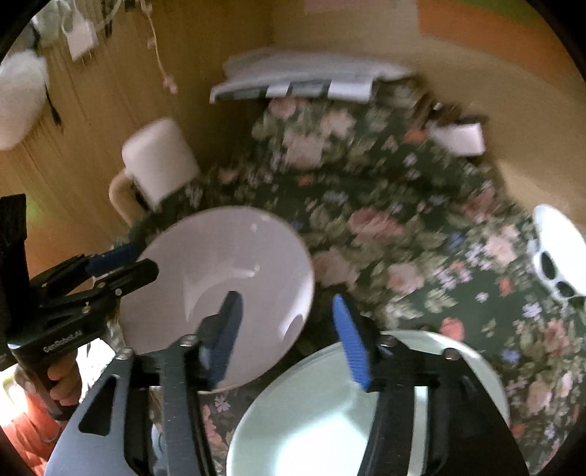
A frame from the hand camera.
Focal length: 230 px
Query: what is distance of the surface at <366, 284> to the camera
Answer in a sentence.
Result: It's roughly 19 centimetres from the lens.
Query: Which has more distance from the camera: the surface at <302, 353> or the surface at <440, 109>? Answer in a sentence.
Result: My answer is the surface at <440, 109>.
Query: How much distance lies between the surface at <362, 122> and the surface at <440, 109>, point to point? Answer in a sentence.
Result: It comes to 13 centimetres.
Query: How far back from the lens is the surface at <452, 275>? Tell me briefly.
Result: Close to 17 centimetres.
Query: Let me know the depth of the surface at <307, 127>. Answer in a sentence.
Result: The depth is 22 centimetres.
